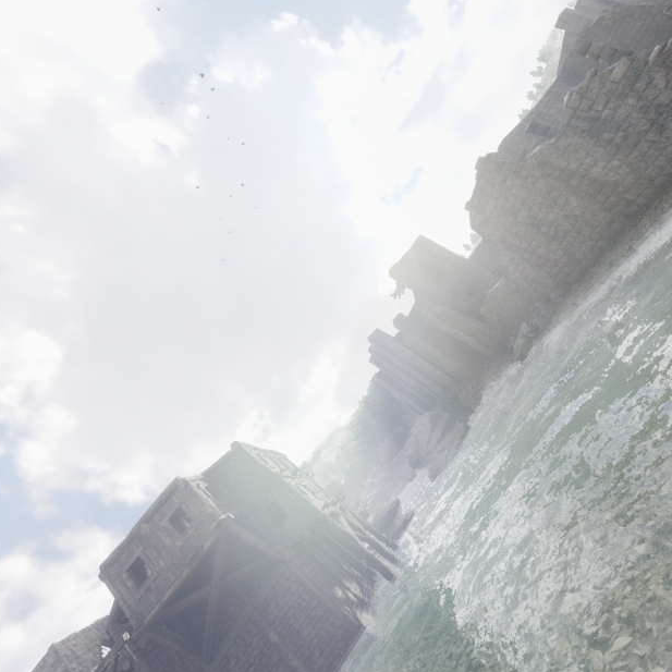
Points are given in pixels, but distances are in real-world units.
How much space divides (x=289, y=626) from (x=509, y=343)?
71.3 ft

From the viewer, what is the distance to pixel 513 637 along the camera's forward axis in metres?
6.25

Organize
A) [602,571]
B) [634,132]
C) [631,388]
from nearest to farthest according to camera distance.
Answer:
[602,571] → [631,388] → [634,132]

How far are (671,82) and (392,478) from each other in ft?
207

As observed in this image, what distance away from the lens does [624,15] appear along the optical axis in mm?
23780

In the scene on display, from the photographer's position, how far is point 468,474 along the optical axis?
18386 mm

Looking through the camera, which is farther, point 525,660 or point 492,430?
point 492,430

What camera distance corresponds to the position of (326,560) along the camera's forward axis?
18775 mm

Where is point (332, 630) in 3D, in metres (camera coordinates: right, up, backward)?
(-0.12, -12.09, -14.32)

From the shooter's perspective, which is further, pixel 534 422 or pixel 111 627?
pixel 111 627

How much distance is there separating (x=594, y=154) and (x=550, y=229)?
4098 mm

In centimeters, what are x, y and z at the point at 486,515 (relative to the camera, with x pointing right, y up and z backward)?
(519, -618, -1192)

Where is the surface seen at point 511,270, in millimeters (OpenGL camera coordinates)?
(10631, 3960, -20942)

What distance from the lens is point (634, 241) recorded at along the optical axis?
1357cm

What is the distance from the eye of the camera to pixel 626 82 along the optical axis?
11577 millimetres

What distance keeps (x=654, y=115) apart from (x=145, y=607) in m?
25.9

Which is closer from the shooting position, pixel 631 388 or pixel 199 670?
pixel 631 388

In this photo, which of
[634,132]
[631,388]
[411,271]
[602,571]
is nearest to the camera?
[602,571]

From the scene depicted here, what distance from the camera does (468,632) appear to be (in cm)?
765

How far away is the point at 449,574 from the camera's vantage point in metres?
11.1

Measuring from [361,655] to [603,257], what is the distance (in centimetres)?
1988

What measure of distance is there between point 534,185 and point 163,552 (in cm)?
2295

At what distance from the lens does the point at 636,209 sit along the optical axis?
14174mm
